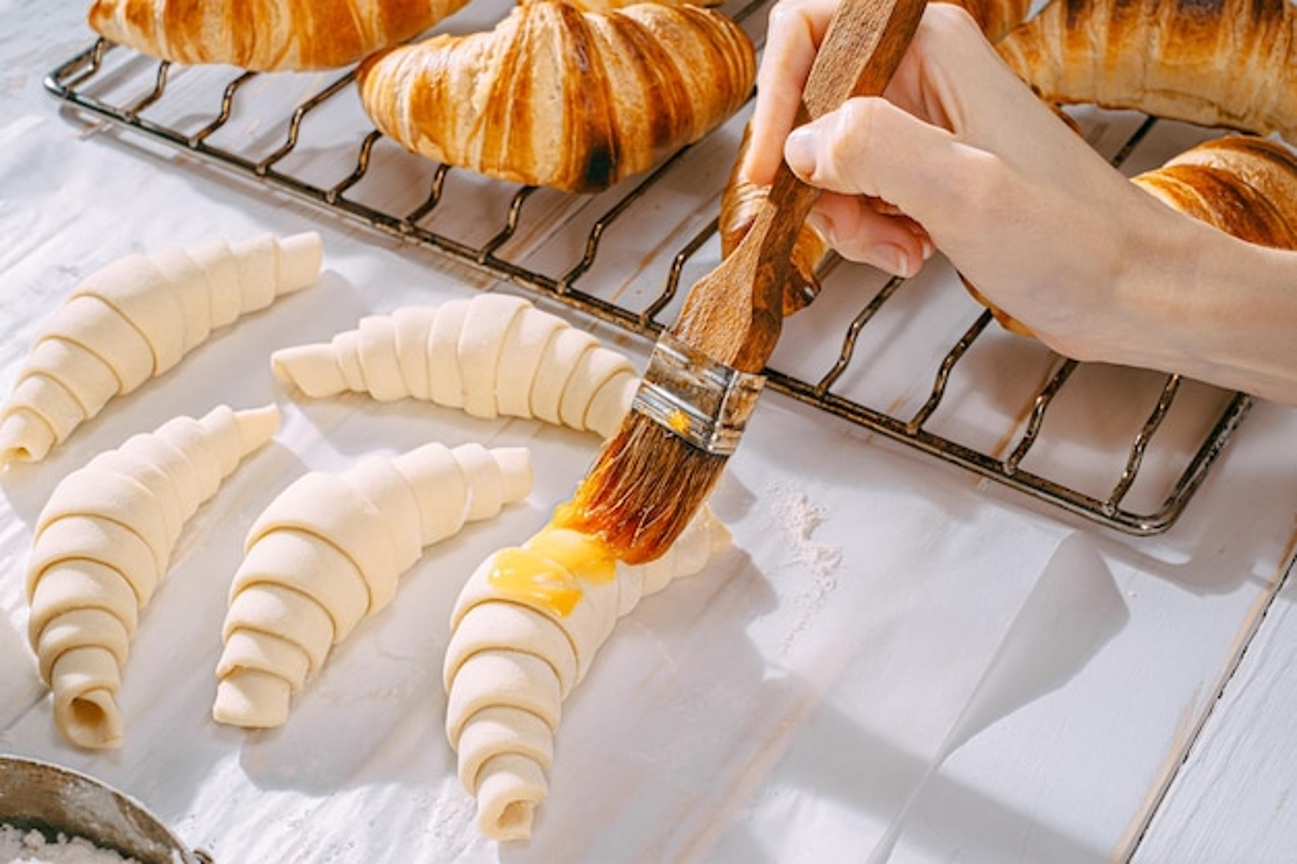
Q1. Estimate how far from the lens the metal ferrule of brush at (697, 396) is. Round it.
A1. The camera is 73 cm from the metal ferrule of brush at (697, 396).

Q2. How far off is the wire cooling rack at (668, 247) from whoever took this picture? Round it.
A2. 94 cm, roughly.

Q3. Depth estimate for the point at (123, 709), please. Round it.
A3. The camera is 75 cm from the point at (123, 709).

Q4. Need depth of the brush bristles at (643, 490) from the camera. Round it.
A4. 75 cm from the camera.

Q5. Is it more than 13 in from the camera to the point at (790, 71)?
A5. yes

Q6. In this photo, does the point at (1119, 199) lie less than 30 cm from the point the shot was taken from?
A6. no

